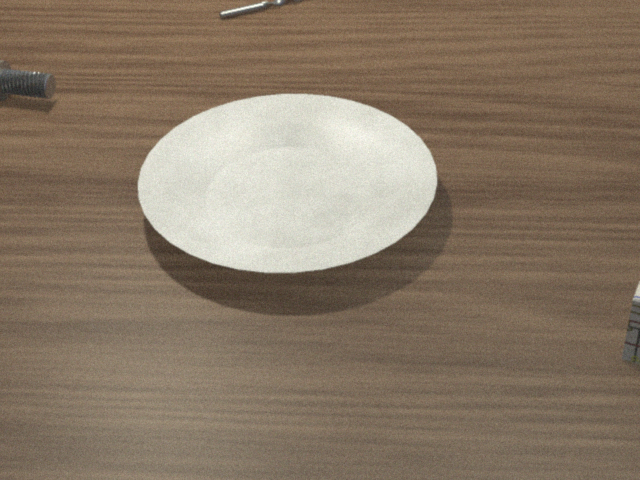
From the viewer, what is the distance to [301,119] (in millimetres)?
723

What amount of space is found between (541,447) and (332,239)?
0.167 metres

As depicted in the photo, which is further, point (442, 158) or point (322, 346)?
point (442, 158)

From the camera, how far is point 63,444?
1.804ft

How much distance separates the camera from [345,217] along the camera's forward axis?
2.178 feet

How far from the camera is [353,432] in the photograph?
0.552 meters

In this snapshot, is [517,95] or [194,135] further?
[517,95]

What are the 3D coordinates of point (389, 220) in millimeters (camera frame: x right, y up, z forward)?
(36, 10, 648)

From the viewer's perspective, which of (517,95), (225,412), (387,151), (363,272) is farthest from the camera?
(517,95)

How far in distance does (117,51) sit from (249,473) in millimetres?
369

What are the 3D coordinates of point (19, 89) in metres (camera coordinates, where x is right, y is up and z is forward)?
(-0.183, 0.091, 0.754)

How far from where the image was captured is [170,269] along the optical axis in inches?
25.21

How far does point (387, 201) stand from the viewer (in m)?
0.666

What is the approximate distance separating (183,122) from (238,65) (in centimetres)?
9.6

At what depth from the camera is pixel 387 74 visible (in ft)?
2.564

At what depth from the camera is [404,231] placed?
632 millimetres

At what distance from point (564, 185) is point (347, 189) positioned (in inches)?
4.74
